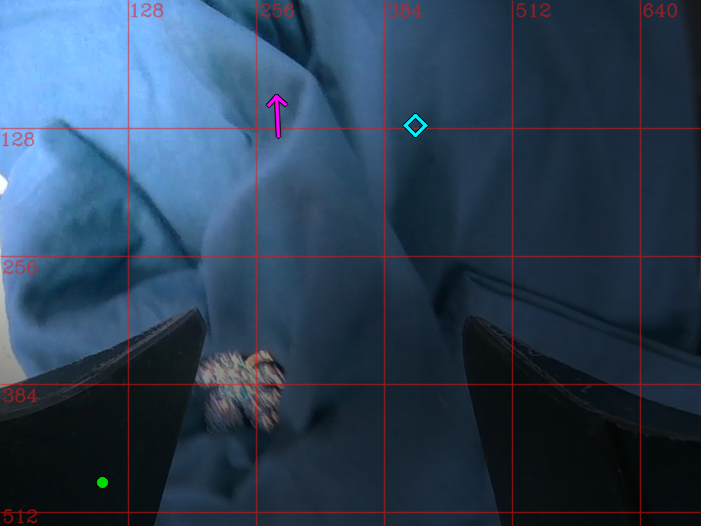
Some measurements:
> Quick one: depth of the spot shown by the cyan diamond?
The distance between the lens and the spot shown by the cyan diamond is 17.9 centimeters.
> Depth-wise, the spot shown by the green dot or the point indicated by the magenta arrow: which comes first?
When the spot shown by the green dot and the point indicated by the magenta arrow are compared by distance to the camera, the closer is the spot shown by the green dot.
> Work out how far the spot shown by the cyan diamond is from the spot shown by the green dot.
As the crow flies, the spot shown by the cyan diamond to the spot shown by the green dot is 15.1 centimeters.
